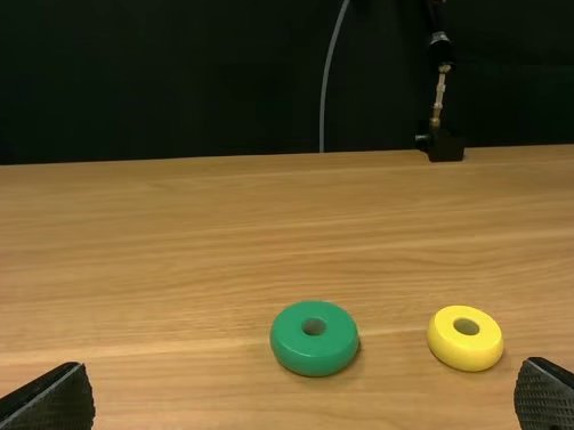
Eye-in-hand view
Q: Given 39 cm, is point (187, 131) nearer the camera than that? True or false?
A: false
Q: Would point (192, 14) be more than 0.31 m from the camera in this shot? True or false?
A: true
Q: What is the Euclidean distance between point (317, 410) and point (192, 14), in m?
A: approx. 0.537 m
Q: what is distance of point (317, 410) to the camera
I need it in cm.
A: approx. 25.6 cm
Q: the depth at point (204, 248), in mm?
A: approx. 412 mm
